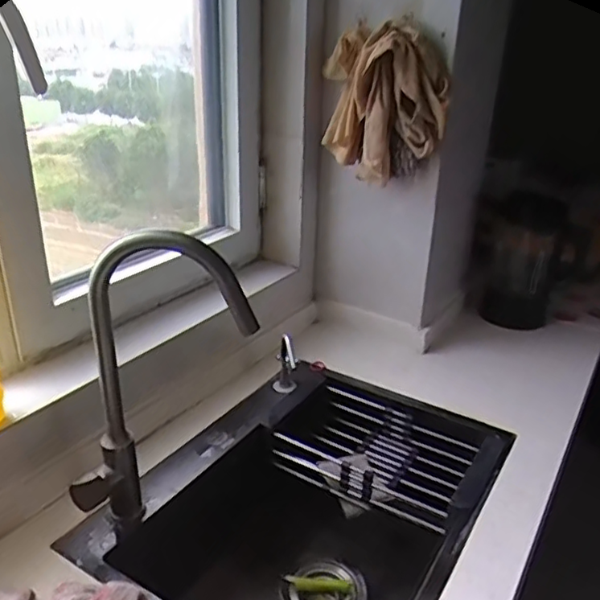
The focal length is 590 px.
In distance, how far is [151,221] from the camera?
1.497 meters

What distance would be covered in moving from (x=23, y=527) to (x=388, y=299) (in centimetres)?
85.8

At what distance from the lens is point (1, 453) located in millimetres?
802

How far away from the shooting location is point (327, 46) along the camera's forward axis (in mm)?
1163

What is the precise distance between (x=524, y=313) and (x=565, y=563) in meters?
0.873

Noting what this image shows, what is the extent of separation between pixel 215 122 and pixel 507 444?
0.842 m

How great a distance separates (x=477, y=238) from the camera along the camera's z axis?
138.6 cm

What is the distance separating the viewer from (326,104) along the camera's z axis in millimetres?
1177

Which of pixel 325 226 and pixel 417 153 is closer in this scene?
pixel 417 153

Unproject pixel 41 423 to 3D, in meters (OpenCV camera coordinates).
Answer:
(-0.364, 0.174, 0.831)

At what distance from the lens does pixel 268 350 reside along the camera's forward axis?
123.7cm

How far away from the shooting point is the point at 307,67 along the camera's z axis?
1.163 m

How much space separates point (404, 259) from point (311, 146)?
31.3 centimetres

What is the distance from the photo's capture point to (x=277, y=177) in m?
1.290

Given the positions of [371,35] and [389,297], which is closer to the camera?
[371,35]

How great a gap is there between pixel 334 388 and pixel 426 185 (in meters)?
0.444

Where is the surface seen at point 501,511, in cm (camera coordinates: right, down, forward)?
(29.9, 31.4, 87.4)

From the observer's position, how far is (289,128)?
4.051ft

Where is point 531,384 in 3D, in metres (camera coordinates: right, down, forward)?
(0.488, 0.179, 1.244)

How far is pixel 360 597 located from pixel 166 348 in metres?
0.547

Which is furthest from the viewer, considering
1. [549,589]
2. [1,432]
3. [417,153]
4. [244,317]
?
[549,589]

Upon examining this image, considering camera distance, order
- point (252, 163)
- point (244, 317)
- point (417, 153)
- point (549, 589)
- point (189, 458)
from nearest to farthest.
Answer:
point (244, 317) < point (189, 458) < point (417, 153) < point (252, 163) < point (549, 589)

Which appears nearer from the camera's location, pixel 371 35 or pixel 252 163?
pixel 371 35
